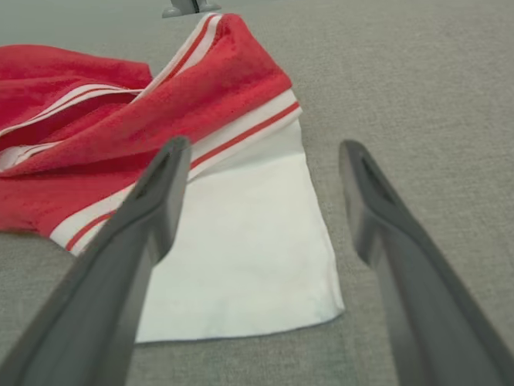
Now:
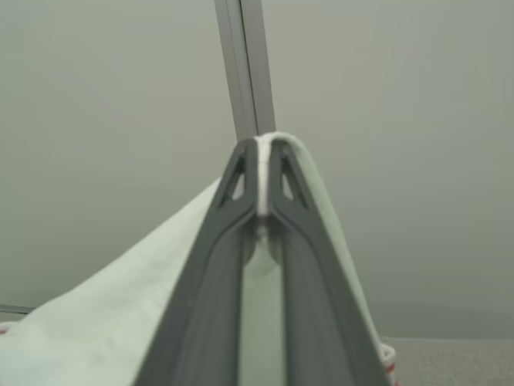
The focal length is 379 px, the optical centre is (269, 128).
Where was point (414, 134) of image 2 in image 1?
out of view
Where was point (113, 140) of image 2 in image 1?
out of view
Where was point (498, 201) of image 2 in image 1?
out of view
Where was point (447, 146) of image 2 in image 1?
out of view
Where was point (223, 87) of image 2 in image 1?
out of view
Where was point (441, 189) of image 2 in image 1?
out of view
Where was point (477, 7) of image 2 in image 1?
out of view
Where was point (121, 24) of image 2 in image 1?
out of view
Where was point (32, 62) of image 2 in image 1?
out of view
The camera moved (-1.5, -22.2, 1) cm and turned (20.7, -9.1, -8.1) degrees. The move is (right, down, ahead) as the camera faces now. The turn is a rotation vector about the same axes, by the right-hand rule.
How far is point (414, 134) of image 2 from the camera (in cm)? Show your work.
In image 1: out of view, so can't triangulate
Depth ≈ 57.5 cm
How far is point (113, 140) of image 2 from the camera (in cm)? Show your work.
In image 1: out of view, so can't triangulate
Depth ≈ 68.2 cm
